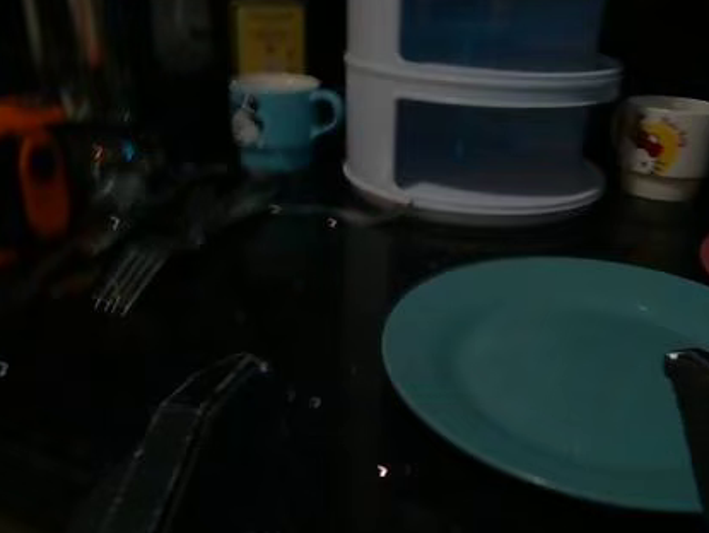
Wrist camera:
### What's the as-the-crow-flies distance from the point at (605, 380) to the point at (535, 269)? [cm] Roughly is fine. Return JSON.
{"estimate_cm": 11}

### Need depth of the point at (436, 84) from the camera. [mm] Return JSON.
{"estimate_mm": 514}

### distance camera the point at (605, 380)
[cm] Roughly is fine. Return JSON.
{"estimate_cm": 34}

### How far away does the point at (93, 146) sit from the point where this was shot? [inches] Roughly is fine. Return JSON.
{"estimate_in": 25}

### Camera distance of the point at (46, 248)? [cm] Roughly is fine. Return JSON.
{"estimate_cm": 49}

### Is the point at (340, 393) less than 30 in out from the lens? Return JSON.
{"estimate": true}

